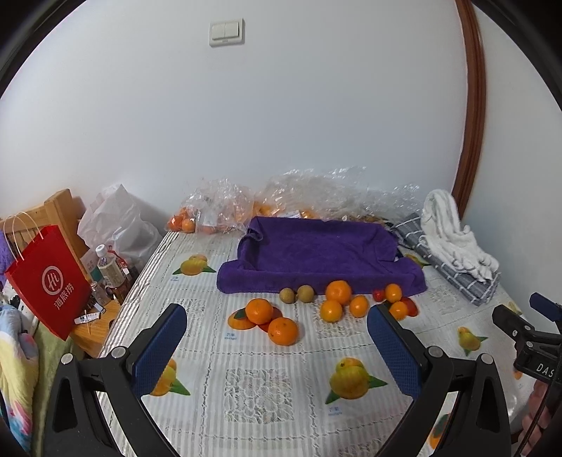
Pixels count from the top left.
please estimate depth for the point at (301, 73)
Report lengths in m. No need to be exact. 0.42 m
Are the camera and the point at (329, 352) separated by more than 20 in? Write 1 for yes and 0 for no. 0
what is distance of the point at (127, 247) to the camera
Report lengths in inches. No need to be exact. 19 in
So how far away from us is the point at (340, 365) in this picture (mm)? 243 mm
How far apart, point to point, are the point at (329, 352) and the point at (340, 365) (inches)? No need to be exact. 1 in
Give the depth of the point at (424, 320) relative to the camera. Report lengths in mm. 295 mm
